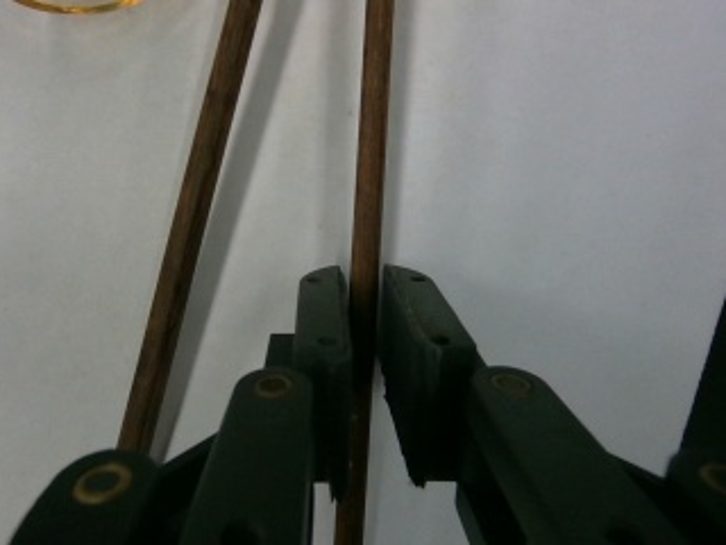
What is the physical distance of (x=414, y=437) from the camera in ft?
0.25

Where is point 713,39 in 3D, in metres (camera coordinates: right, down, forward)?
(0.074, -0.049, 0.110)

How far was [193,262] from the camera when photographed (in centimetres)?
11.0

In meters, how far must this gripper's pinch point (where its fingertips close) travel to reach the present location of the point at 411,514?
0.05

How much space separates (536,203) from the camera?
0.11 m

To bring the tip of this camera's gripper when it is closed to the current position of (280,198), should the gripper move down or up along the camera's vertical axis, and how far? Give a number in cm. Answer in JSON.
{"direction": "up", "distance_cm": 2.5}

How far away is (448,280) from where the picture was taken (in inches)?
4.46

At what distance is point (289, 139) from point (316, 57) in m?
0.02

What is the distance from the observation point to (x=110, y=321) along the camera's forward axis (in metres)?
0.11

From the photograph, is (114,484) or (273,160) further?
(273,160)

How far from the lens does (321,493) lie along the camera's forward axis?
0.10 metres

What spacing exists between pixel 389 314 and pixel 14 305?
9.2 centimetres

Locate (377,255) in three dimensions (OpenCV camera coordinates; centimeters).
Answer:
(0.3, -0.4, 10.8)

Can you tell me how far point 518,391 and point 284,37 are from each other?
0.09 meters

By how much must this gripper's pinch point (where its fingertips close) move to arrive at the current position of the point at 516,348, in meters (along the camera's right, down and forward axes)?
(0.034, 0.010, 0.000)

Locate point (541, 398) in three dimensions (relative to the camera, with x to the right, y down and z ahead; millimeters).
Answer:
(23, 17, 67)

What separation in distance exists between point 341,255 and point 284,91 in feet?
0.13

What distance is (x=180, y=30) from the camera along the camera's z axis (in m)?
0.11

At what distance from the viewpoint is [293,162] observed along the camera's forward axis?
0.11 m

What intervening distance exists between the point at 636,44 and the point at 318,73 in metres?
0.07

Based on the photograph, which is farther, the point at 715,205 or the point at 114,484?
the point at 715,205

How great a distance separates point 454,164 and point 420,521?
83 mm

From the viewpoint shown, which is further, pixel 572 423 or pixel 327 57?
pixel 327 57

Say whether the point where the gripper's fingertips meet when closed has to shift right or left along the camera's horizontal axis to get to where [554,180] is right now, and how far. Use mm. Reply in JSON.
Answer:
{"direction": "right", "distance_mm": 42}

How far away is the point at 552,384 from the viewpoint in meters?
0.12
